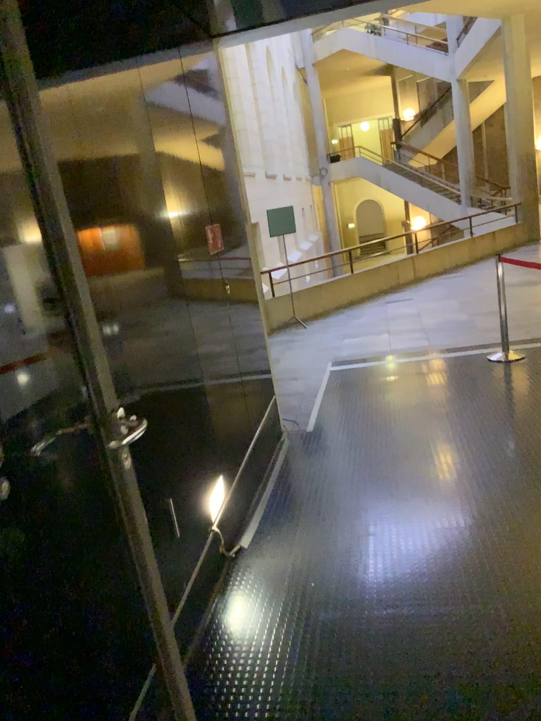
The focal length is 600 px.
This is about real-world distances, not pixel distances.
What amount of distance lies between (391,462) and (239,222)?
1938 mm

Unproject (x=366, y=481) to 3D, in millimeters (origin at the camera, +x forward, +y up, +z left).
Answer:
(3463, -749, -563)

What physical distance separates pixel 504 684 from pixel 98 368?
1572 millimetres

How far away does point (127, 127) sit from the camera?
7.59 feet

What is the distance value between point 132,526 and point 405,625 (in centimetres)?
125

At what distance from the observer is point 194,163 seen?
3.31 metres

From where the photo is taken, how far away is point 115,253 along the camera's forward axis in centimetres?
212

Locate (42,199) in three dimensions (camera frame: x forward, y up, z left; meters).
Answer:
(1.28, 0.33, 0.49)

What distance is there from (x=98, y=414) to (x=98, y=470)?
0.15 metres

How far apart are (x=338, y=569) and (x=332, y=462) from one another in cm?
122

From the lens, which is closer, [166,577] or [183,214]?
[166,577]

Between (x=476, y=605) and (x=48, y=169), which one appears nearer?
(x=48, y=169)

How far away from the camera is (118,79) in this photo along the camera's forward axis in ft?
7.14

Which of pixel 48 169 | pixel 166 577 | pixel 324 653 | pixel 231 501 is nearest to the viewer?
pixel 48 169

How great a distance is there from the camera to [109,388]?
142 cm

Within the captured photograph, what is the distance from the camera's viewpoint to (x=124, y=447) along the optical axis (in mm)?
1456

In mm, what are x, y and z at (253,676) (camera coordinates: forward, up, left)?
(2059, -1116, 54)

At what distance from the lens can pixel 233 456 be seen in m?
3.29

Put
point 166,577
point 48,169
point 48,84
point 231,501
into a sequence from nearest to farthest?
point 48,169, point 48,84, point 166,577, point 231,501

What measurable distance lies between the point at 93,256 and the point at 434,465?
239cm

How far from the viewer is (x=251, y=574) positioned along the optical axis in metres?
2.70

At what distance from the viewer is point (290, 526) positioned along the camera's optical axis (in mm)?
3078

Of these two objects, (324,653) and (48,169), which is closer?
(48,169)
